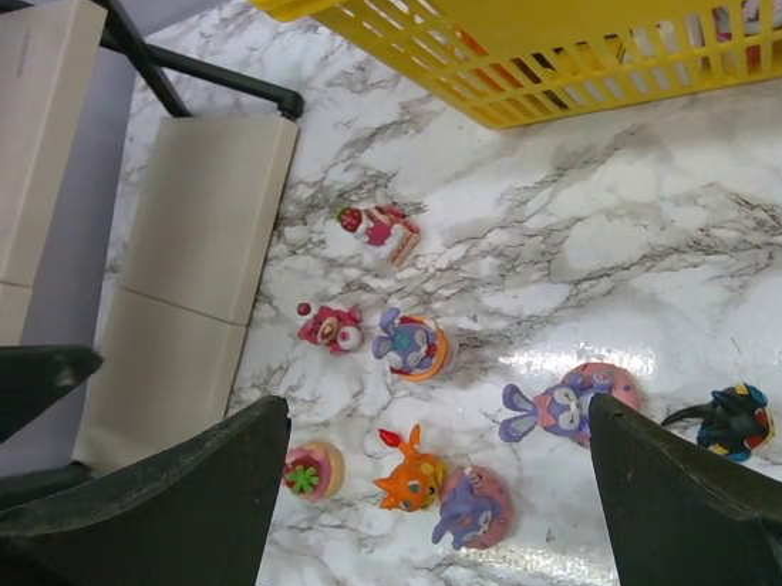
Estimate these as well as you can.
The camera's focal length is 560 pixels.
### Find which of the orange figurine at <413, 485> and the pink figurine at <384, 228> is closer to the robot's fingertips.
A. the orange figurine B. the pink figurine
A.

